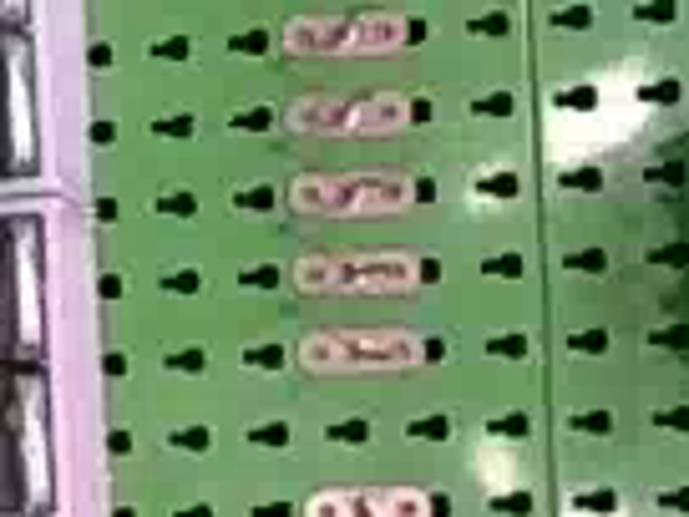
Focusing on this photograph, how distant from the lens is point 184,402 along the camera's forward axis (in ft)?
2.272

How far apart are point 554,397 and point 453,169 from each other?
0.154 m

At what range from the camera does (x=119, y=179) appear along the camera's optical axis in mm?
697

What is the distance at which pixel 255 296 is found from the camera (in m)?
0.699

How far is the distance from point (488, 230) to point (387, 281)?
2.72 inches

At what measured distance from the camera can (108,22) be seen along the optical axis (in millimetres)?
703

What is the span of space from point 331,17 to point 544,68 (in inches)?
5.28

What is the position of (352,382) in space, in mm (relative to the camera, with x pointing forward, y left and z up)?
(703, -2, -79)

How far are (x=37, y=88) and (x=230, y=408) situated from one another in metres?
0.250

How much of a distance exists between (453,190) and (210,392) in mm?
197

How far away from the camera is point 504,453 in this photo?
709 millimetres

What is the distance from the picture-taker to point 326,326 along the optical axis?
70.4cm

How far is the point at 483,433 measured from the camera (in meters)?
0.708

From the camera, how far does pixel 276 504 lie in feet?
2.333

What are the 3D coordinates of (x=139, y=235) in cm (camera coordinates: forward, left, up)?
(69.6, 13.2, 1.5)

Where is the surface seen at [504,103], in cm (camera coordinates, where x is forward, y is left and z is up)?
(73.4, -9.5, 9.6)

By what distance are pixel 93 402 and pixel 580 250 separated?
313 mm

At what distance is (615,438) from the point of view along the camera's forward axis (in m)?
0.716
